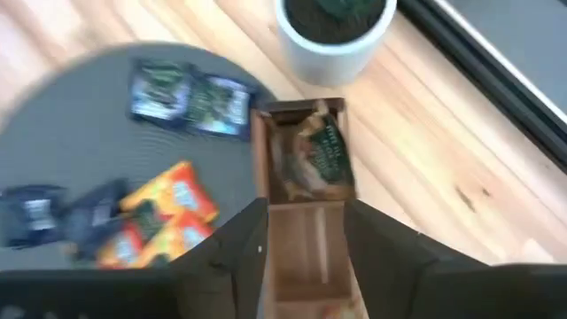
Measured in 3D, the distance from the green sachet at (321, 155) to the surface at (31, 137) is 0.314 m.
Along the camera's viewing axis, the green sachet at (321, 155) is 0.208 m out.
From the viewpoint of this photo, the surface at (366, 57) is 0.241 m away.
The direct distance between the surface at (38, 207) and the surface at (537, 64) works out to 0.507 m.
